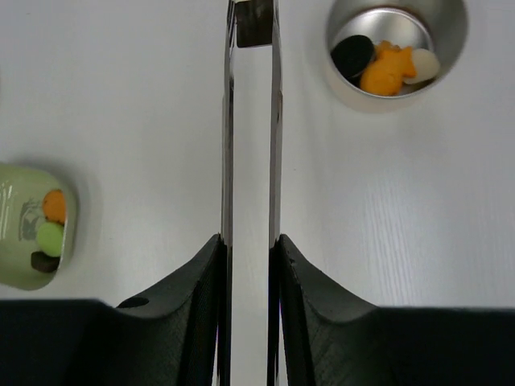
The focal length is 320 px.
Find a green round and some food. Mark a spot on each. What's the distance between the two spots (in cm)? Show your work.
Green round: at (49, 237), depth ≈ 37.6 cm
Food: at (426, 62), depth ≈ 28.9 cm
Offset across the image ≈ 44.3 cm
Depth offset = 37.6 - 28.9 = 8.7 cm
Total distance = sqrt(offset across the image^2 + depth offset^2) = sqrt(44.3^2 + 8.7^2) = 45.1 cm
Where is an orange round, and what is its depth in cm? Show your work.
Location: (54, 203)
Edge pixels: (54, 190), (54, 221)
Size in the image = 221 - 190 = 31 px
Actual size ≈ 3.8 cm
Distance from the camera = focal length * actual size / size in the image = 320 * 3.8 / 31 = 39.2 cm
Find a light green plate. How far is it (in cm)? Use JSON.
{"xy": [24, 185], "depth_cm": 39.1}
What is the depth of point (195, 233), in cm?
36.1
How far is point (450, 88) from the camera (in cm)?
31.3
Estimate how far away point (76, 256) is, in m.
0.39
